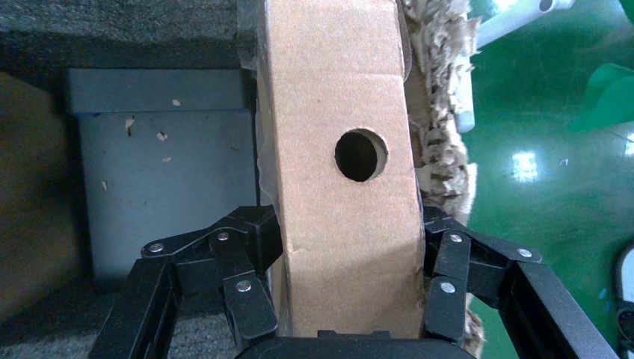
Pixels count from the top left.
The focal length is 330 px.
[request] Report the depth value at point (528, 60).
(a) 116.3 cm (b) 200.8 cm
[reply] (a) 116.3 cm
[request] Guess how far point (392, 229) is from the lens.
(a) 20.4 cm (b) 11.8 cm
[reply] (b) 11.8 cm
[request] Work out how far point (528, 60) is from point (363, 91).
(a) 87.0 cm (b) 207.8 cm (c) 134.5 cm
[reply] (c) 134.5 cm
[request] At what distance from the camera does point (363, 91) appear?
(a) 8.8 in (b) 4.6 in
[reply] (b) 4.6 in
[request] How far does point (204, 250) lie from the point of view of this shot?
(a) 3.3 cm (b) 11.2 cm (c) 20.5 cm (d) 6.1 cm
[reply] (b) 11.2 cm
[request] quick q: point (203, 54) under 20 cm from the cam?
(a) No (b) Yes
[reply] (a) No
